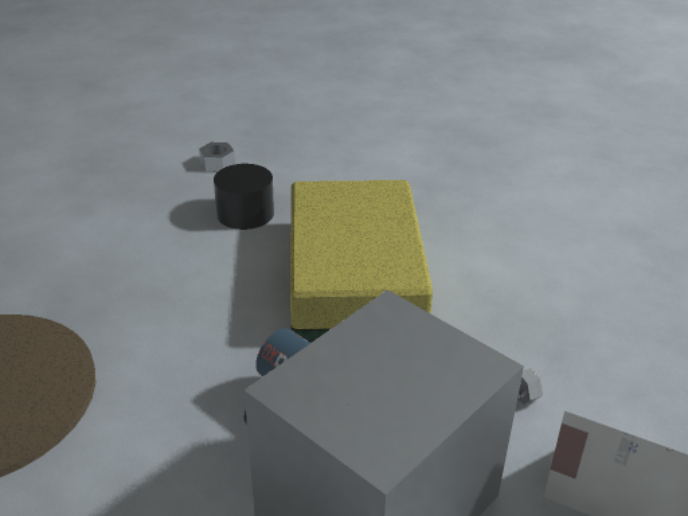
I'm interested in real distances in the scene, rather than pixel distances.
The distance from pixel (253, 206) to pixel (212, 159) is 6.9 cm.
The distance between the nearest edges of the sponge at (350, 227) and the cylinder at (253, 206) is 1.3 cm.
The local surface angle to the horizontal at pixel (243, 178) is 0°.
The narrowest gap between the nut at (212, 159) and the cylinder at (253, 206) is 3.3 cm.
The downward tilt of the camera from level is 36°.
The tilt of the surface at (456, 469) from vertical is 0°.
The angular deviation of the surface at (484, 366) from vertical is 90°.
